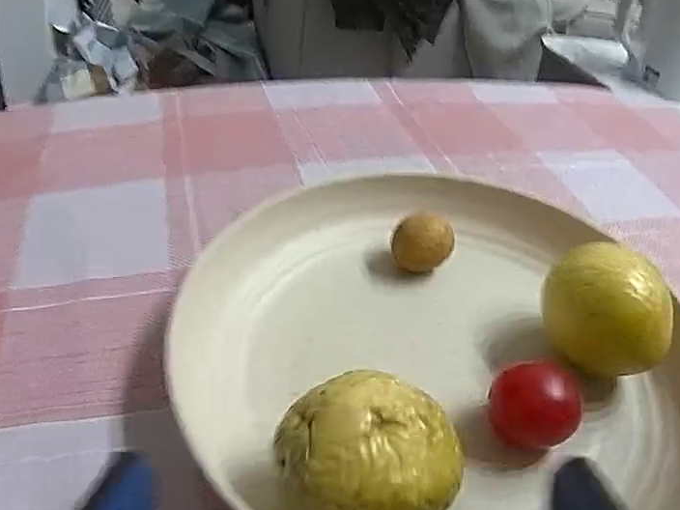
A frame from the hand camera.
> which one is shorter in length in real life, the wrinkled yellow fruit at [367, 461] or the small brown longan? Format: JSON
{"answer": "small brown longan"}
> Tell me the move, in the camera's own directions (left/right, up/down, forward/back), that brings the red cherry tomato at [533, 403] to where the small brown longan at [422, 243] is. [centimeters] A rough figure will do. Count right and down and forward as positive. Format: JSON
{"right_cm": -3, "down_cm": -5, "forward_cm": 6}
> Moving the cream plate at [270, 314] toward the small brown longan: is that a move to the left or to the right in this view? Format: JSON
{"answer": "right"}
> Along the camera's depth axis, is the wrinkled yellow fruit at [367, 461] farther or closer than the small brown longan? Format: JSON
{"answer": "closer"}
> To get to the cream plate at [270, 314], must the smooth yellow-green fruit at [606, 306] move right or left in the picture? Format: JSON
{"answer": "left"}
